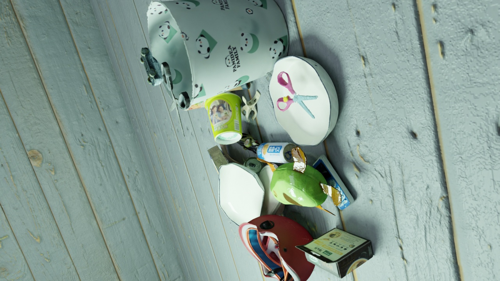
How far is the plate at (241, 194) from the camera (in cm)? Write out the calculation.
Edges: (238, 164), (239, 225)
Physical span across the line of sight ≈ 18.6 cm
Apparent span = √((239 - 238)² + (225 - 164)²) = 61 px
Focal length ≈ 360 px
Depth = focal length × physical span / apparent span = 360 × 18.6 / 61 = 109.8 cm
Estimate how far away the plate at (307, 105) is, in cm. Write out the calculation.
Edges: (303, 57), (303, 145)
Physical span across the line of sight ≈ 19.3 cm
Apparent span = 145 - 57 = 88 px
Depth = focal length × physical span / apparent span = 360 × 19.3 / 88 = 79.0 cm
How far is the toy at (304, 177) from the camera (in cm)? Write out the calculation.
Edges: (258, 158), (333, 214)
Physical span across the line of sight ≈ 21.8 cm
Apparent span = √((333 - 258)² + (214 - 158)²) = 94 px
Depth = focal length × physical span / apparent span = 360 × 21.8 / 94 = 83.5 cm
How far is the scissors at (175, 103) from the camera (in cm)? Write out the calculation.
Edges: (167, 62), (184, 136)
Physical span across the line of sight ≈ 16.5 cm
Apparent span = √((184 - 167)² + (136 - 62)²) = 76 px
Depth = focal length × physical span / apparent span = 360 × 16.5 / 76 = 78.2 cm
